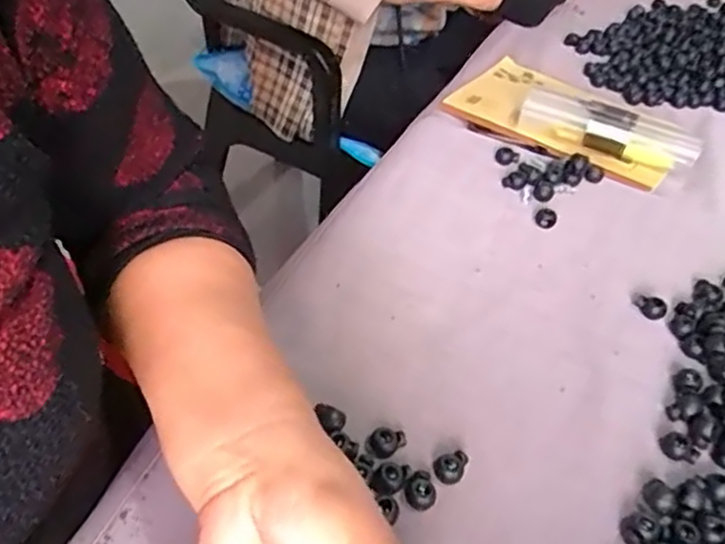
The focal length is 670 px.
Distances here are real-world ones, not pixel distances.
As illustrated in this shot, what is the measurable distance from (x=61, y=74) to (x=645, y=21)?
2.748ft

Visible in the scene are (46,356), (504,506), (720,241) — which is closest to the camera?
(46,356)

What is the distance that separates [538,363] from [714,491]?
11.6cm

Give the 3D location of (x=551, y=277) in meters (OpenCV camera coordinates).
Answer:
(0.136, 0.004, 0.495)

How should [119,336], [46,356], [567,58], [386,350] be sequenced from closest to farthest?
[46,356]
[119,336]
[386,350]
[567,58]

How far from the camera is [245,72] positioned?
1.005 m

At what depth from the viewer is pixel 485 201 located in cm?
55.2

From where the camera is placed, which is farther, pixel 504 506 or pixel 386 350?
pixel 386 350

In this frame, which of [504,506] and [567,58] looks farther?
[567,58]

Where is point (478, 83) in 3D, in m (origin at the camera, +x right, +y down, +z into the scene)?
(0.122, -0.199, 0.717)

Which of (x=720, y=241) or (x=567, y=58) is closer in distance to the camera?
(x=720, y=241)

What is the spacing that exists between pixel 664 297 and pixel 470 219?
0.148 m

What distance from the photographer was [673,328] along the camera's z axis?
0.470m

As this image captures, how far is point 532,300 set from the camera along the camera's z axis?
0.478 metres

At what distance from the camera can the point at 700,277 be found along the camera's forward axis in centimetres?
51.5

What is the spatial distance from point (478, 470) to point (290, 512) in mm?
166

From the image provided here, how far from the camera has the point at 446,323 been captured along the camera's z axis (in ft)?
1.481

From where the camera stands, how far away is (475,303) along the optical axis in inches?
18.46

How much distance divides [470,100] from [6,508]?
576mm

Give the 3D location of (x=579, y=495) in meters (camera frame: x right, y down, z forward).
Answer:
(0.117, 0.121, 0.371)

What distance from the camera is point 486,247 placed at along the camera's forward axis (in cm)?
51.0

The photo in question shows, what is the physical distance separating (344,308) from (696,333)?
9.17 inches

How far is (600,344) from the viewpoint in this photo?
0.458 meters
